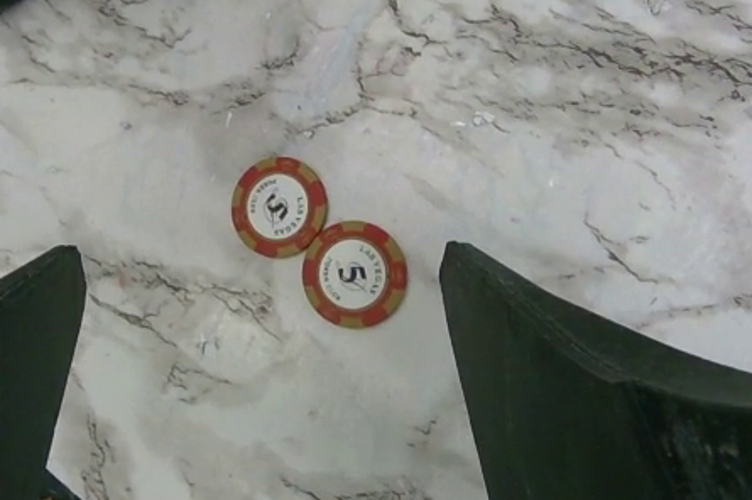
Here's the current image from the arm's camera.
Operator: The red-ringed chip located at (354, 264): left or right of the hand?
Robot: Right
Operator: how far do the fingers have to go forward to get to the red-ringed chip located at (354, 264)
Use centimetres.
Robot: Roughly 5.3 cm
